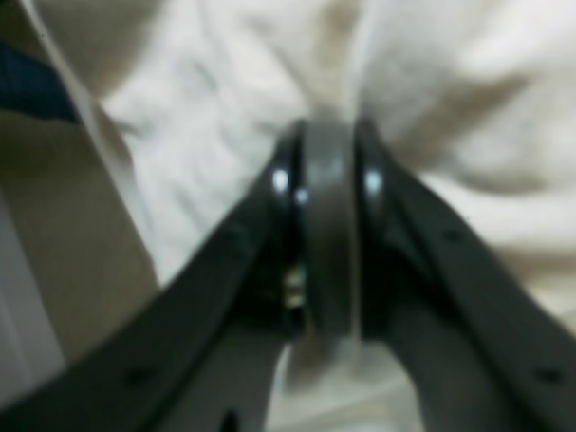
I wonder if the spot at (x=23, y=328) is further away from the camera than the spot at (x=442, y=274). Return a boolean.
true
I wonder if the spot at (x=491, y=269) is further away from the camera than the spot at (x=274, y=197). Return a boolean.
false
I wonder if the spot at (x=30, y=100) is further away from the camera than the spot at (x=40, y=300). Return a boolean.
false
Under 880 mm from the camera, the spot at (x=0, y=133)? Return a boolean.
false
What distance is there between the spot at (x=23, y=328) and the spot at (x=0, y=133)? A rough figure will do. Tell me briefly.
The distance is about 547 mm.
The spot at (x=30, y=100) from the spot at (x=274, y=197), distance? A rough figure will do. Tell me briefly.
It comes to 1025 mm.
